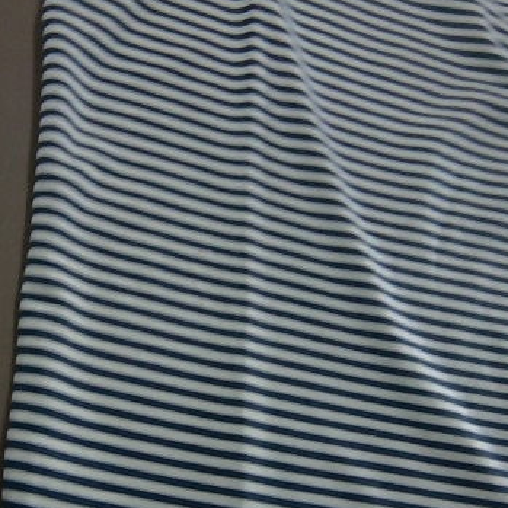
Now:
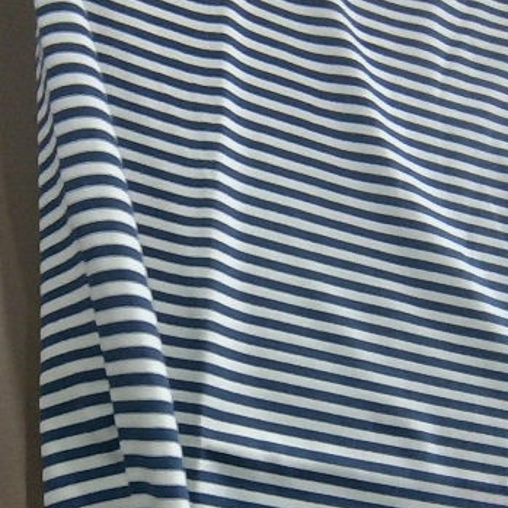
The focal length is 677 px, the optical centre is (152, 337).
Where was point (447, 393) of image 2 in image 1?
out of view
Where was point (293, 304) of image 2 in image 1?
[319, 468]
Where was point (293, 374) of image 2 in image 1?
out of view
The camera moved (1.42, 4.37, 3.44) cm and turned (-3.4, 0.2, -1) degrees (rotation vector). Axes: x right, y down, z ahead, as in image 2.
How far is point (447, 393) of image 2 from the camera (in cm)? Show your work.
In image 1: out of view, so can't triangulate
Depth ≈ 22.1 cm
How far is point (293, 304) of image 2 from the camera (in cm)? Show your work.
In image 1: (319, 468)
Lens distortion: small
Without the rotation = (319, 468) rotated by (3.4, -0.2, 1) degrees = (313, 429)
Parallax in y = 429 - 304 = 125 px
Pixels from centre = 429 - 337 = 92 px
Depth = (focal length * move down - pixels from centre * move ahead) / parallax = (677 * 4.37 - 92 * 3.44) / 125 = (2958.49 - 316.48) / 125 = 2642.01 / 125 = 21.1 cm
